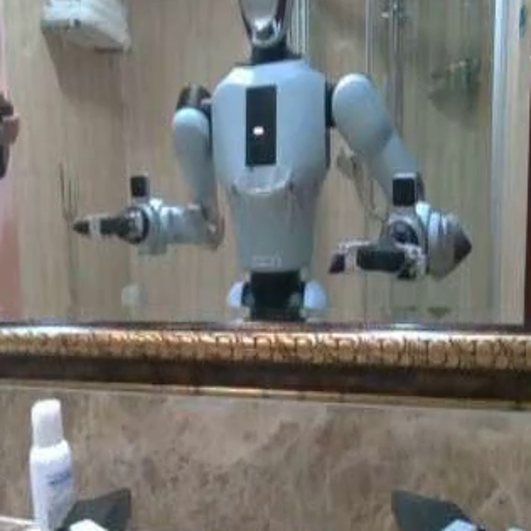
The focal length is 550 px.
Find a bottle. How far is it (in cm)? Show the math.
Position in the image: (53, 466)
Opposite edges: (30, 466), (73, 464)
Apparent size = sqrt((73 - 30)^2 + (466 - 464)^2) = 43 px
True size: about 3.9 cm
Depth = focal length * true size / apparent size = 550 * 3.9 / 43 = 49.9 cm
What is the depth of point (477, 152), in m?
2.328
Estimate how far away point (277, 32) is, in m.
1.251
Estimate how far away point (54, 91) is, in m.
2.462
